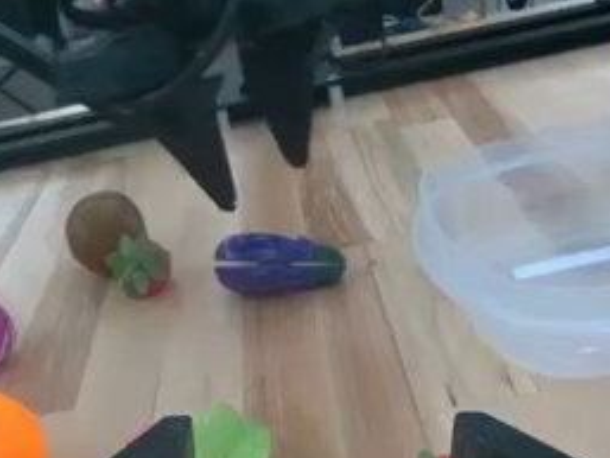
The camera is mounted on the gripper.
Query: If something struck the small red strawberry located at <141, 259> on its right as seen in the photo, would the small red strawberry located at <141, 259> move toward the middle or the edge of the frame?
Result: the edge
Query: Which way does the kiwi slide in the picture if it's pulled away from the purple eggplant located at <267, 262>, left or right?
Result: left
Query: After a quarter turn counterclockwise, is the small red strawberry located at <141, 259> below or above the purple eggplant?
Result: below
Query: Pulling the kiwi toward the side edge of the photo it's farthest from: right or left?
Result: right
